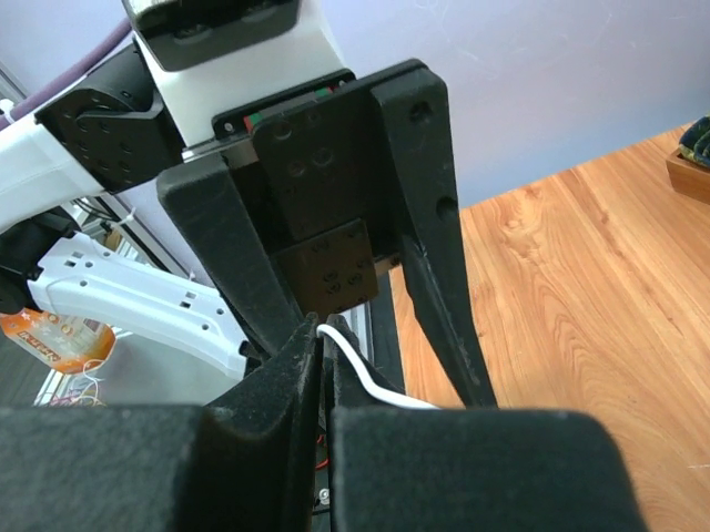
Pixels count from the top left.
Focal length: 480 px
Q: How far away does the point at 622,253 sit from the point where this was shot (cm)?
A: Approximately 49.4 cm.
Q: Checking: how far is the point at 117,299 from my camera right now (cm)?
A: Its depth is about 38.9 cm.
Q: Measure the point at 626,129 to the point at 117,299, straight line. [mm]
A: Just about 645 mm.
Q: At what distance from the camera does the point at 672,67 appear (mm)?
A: I'd estimate 587 mm.
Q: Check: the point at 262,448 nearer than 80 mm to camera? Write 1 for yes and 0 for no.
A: 1
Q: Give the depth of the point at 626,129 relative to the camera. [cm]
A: Its depth is about 63.6 cm.
